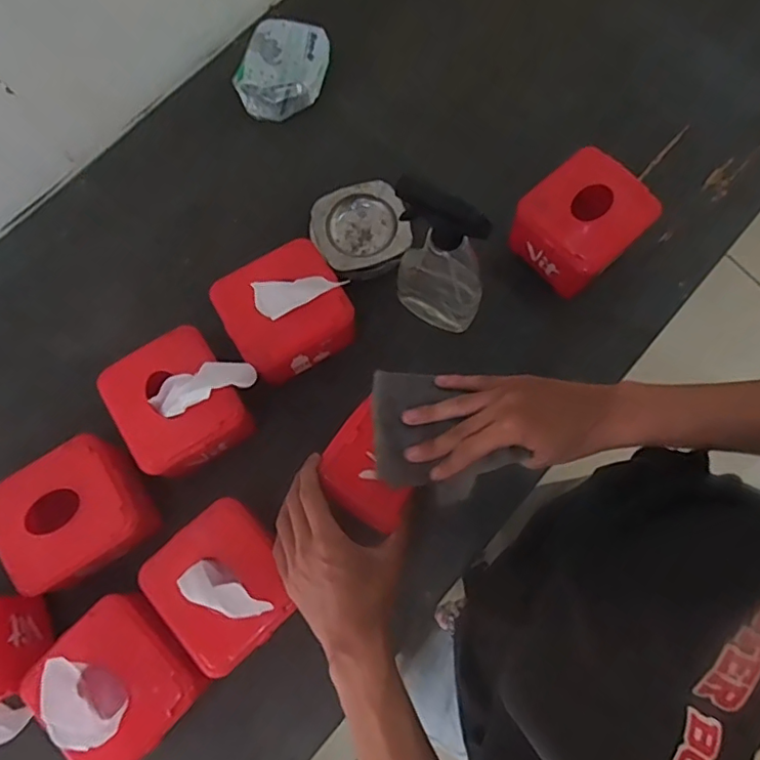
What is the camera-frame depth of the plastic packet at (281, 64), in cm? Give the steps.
Edges: (277, 18), (277, 122)
Actual size across the line of sight ≈ 13.8 cm
Size in pixels = 122 − 18 = 104 px
Focal length ≈ 580 px
Distance from the camera = focal length × actual size ÷ size in pixels = 580 × 13.8 ÷ 104 = 77.0 cm
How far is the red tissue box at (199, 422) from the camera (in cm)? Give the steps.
Edges: (141, 347), (208, 461)
Actual size across the line of sight ≈ 14.4 cm
Size in pixels = √((208 − 141)² + (461 − 347)²) = 132 px
Distance from the camera = focal length × actual size ÷ size in pixels = 580 × 14.4 ÷ 132 = 63.3 cm
